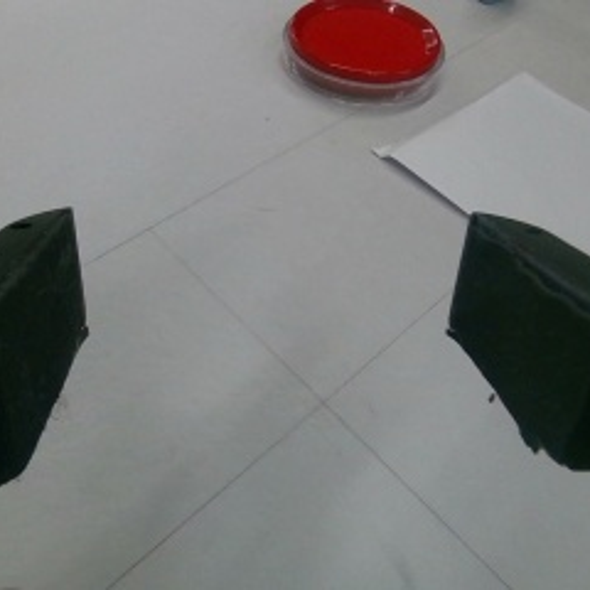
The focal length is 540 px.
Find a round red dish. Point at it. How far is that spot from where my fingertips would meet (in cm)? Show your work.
Where the fingertips would meet: at (257, 272), depth: about 10.8 cm
Round red dish: at (362, 43), depth: about 26.2 cm
Ahead = object depth - fingertip depth = 26.2 - 10.8 = 15.4 cm
Right of the fingertips: about 5.9 cm
Down from the fingertips: about -12.0 cm
Total distance = sqrt(ahead^2 + right^2 + down^2) = sqrt(15.4^2 + 5.9^2 + (-12.0)^2) = 20.4 cm
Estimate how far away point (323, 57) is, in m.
0.250
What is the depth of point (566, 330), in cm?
7.6
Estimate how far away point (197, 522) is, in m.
0.143
